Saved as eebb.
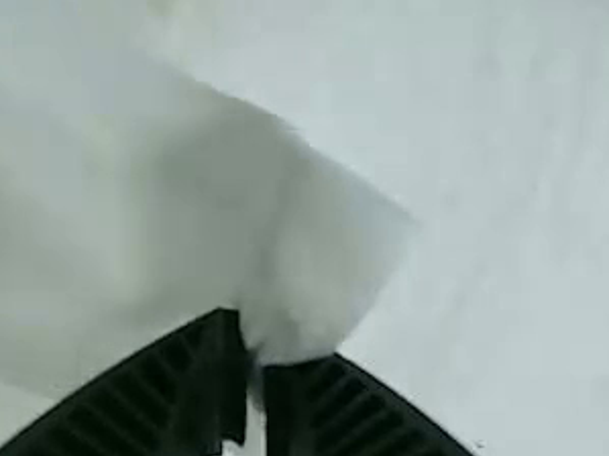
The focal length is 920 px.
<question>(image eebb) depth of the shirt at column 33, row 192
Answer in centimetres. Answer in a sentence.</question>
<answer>The scene depth at the shirt at column 33, row 192 is 17 cm.</answer>
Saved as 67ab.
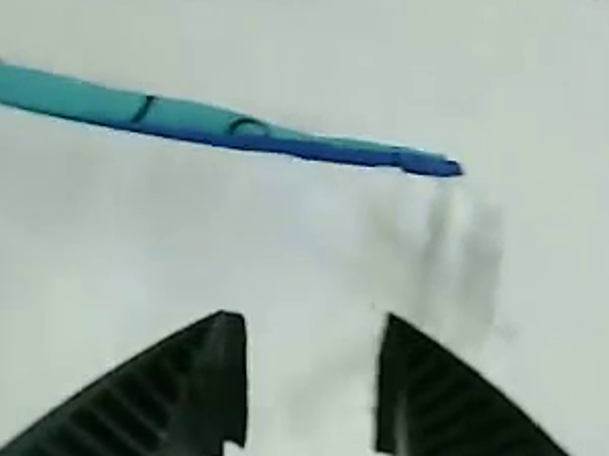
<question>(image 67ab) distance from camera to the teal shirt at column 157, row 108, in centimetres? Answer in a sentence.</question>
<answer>The teal shirt at column 157, row 108 sits 26 cm from the camera.</answer>
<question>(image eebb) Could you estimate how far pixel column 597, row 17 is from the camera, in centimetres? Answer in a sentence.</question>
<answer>The camera is separated from pixel column 597, row 17 by 17 cm.</answer>
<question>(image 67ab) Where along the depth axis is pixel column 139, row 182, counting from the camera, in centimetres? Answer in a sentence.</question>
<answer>Measured from the camera, pixel column 139, row 182 is 23 cm away.</answer>
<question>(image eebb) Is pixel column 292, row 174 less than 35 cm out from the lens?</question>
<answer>Yes.</answer>
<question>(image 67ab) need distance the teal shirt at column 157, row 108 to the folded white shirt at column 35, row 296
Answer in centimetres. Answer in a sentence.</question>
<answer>In the real scene, the teal shirt at column 157, row 108 and the folded white shirt at column 35, row 296 are separated by 8 cm, point to point.</answer>
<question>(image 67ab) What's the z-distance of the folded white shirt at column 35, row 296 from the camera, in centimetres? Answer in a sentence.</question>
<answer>The folded white shirt at column 35, row 296 appears at a camera distance of 21 cm.</answer>
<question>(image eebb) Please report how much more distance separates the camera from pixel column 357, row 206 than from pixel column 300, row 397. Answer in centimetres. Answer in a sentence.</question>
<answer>The depth offset of pixel column 357, row 206 relative to pixel column 300, row 397 is 5 cm.</answer>
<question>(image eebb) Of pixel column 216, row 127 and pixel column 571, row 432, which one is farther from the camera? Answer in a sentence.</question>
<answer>Comparing pixel column 216, row 127 and pixel column 571, row 432, the more distant object is pixel column 571, row 432.</answer>
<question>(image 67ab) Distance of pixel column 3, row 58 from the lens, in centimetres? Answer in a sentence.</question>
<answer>The depth of pixel column 3, row 58 is 30 cm.</answer>
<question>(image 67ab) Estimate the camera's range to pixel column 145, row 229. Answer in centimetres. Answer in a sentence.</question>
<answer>Pixel column 145, row 229 sits 22 cm from the camera.</answer>
